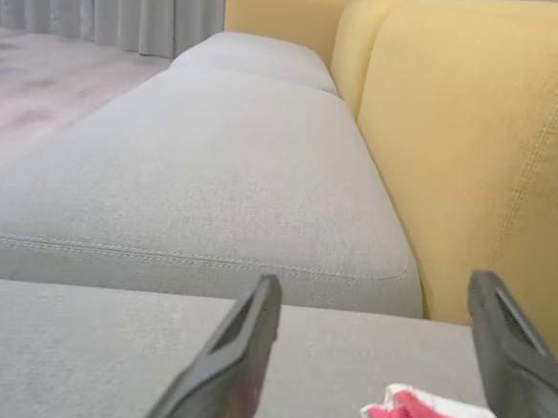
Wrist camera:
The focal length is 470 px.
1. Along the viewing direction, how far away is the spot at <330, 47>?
Approx. 2610 millimetres
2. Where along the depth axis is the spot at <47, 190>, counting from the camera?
Approx. 595 millimetres
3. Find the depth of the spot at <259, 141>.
Approx. 835 millimetres
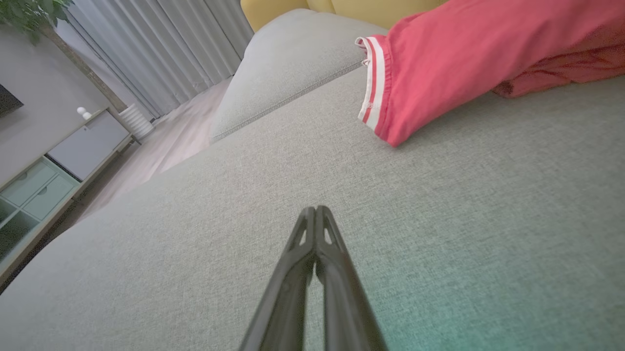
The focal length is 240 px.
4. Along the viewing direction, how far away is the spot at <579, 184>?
Approx. 123 millimetres
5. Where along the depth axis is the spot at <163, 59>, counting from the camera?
Approx. 3152 millimetres
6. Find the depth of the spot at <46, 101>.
Approx. 2176 millimetres
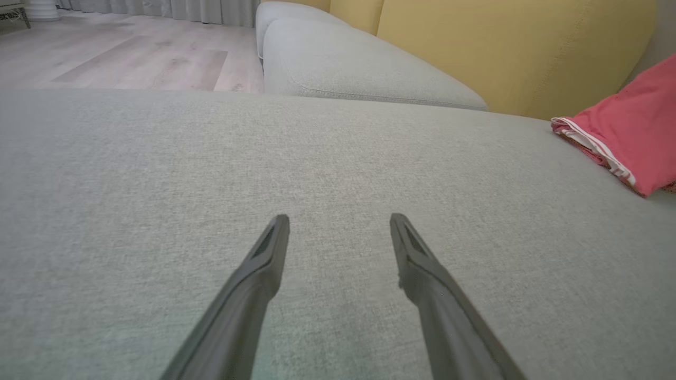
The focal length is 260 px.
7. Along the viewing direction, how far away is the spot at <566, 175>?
Approx. 276 millimetres
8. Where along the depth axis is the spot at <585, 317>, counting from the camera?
Approx. 149 millimetres
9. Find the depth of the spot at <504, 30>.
Approx. 689 millimetres
